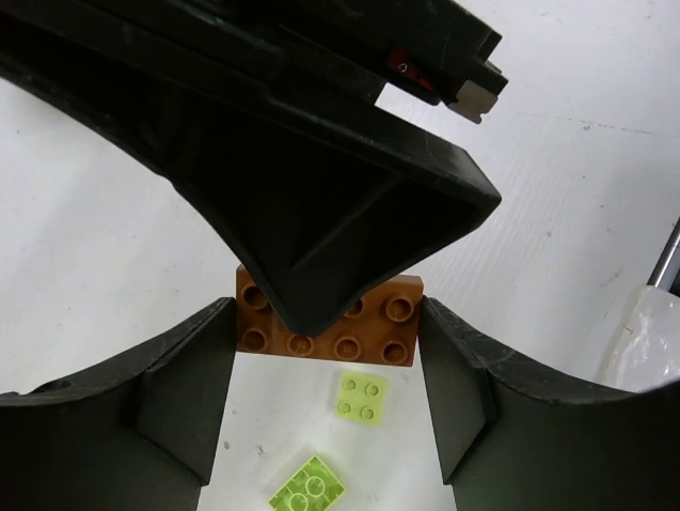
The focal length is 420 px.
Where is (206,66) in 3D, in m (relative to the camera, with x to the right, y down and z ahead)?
(-0.020, -0.028, 0.063)

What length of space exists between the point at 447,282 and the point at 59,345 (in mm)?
322

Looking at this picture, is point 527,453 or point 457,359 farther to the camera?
point 457,359

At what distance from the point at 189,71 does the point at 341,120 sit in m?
0.026

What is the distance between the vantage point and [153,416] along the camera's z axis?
8.2 cm

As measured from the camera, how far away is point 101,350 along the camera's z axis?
340 millimetres

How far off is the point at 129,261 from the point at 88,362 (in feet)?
0.292

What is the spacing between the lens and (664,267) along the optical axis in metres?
0.290

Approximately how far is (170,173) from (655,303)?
0.329 metres

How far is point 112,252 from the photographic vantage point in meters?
0.355

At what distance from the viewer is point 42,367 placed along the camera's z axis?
34.5 centimetres

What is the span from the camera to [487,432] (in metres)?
0.077

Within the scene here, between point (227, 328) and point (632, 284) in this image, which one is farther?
point (632, 284)

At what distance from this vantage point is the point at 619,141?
12.27 inches

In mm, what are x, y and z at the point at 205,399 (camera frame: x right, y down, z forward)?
(-36, 39, 112)

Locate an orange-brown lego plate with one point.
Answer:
(370, 335)

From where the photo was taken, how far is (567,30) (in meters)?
0.334
